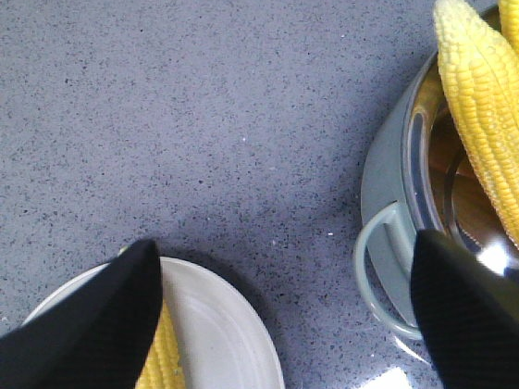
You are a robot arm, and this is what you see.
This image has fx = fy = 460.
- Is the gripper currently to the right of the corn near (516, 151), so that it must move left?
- No
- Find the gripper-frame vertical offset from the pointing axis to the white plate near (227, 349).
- Down 0.185m
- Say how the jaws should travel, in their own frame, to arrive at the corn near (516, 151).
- Right 0.130m, down 0.023m, forward 0.136m
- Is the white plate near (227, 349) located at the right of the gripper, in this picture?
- No
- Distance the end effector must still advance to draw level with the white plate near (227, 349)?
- 0.157m
